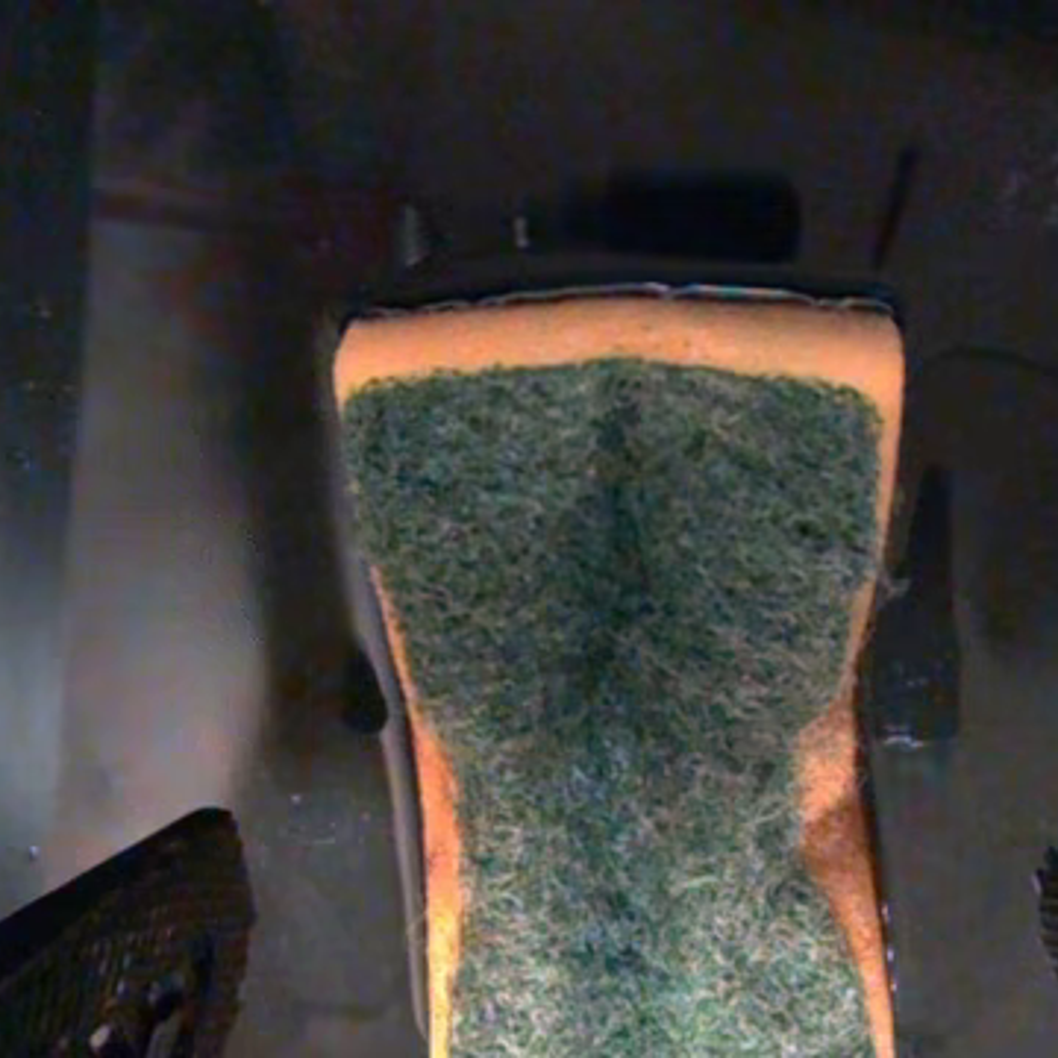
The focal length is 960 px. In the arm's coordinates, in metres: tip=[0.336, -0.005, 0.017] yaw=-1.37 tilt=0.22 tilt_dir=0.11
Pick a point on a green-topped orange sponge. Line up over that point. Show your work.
Green-topped orange sponge: pixel (618, 677)
Going straight down, the gripper lands at: (639, 869)
Gap right in the picture ≈ -0.002 m
Gap up in the picture ≈ 0.020 m
Picture right, in the arm's axes = (cos(yaw), sin(yaw)) = (cos(-1.37), sin(-1.37)) = (0.199, -0.980)
Picture up, in the arm's axes = (-sin(yaw), cos(yaw)) = (0.980, 0.199)
Move = gap right · picture right + gap up · picture up = -0.002 · (0.199, -0.980) + 0.020 · (0.980, 0.199) = (0.019, 0.006) m
Target = tip + move = (0.336, -0.005) + (0.019, 0.006) = (0.355, 0.001) m
Length of the move = √(0.019² + 0.006²) = 0.01992 m
Already lined up (within 0.02 m)? 0.01992 < 0.02, so yes
